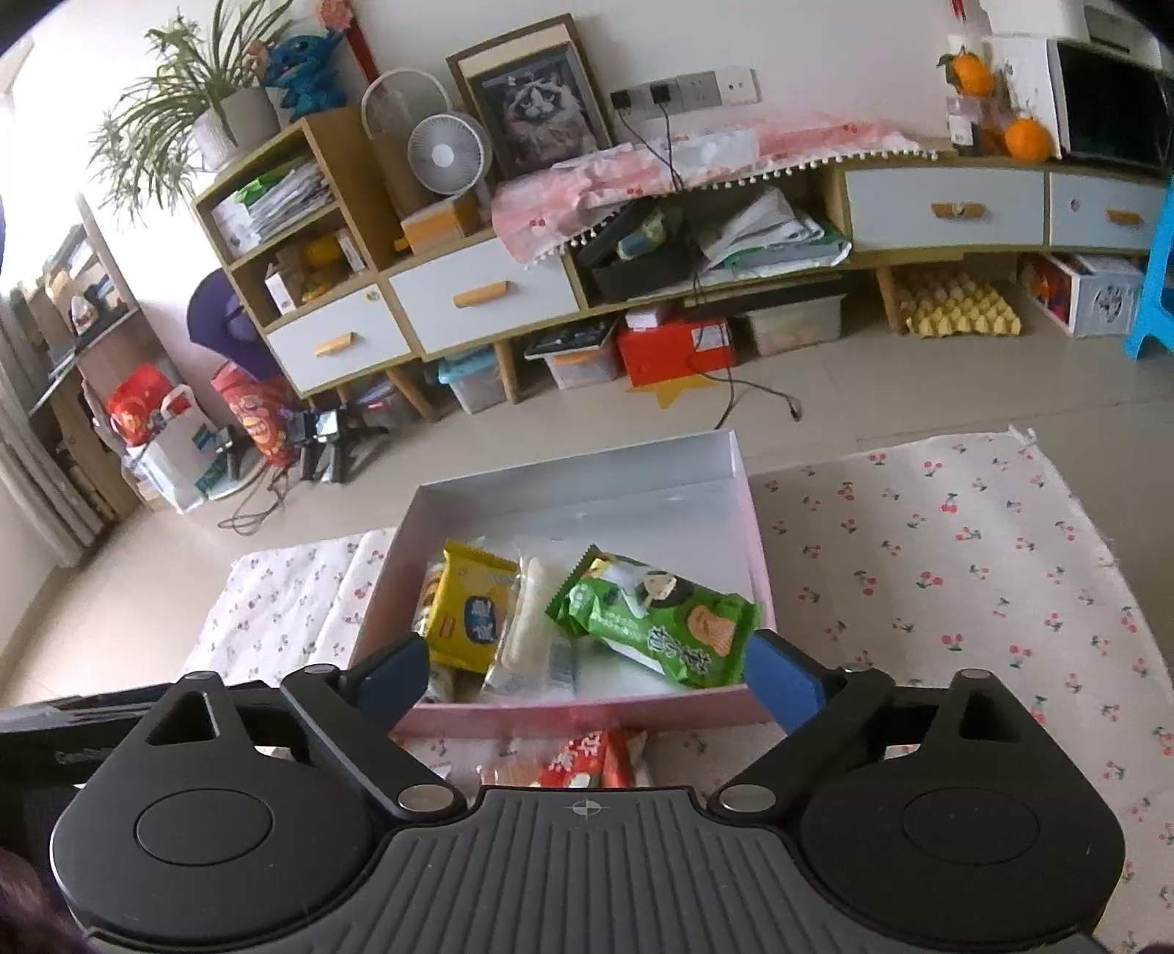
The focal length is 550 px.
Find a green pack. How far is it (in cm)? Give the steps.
Location: (660, 617)
Edge pixels: (638, 664), (669, 572)
Apparent size = √((669 − 638)² + (664 − 572)²) = 97 px
Actual size ≈ 5.2 cm
Depth = focal length × actual size / apparent size = 550 × 5.2 / 97 = 29.5 cm
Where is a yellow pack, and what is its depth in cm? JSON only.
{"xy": [474, 610], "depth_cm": 32.5}
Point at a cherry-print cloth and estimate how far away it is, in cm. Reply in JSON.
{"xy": [953, 558], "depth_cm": 28.4}
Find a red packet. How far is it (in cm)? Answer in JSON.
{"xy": [588, 760], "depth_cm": 23.0}
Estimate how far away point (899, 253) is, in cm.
83.8
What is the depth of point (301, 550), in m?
0.50
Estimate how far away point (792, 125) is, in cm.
78.4
